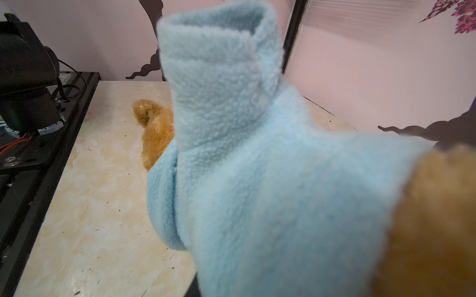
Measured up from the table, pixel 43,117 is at 3.7 centimetres.
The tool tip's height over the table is 11.8 centimetres.
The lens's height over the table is 21.4 centimetres.
